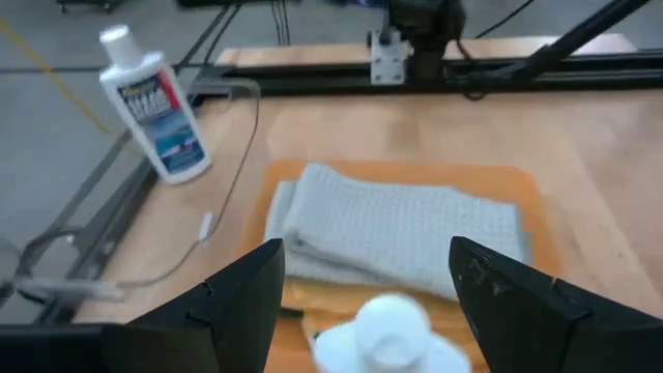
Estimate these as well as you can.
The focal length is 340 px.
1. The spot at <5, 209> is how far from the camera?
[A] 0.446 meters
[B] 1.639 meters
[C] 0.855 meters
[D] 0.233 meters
B
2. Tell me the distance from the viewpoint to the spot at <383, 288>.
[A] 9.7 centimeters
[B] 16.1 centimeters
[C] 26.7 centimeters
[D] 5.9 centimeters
C
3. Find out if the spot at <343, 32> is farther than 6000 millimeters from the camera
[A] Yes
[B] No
B
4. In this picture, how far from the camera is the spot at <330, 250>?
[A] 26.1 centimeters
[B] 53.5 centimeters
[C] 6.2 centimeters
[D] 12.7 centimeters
A
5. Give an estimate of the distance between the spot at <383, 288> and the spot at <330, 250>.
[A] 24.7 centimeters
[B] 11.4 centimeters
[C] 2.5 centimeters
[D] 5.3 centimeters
D
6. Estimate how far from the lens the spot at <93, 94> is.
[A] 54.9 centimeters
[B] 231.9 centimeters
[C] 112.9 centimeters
B
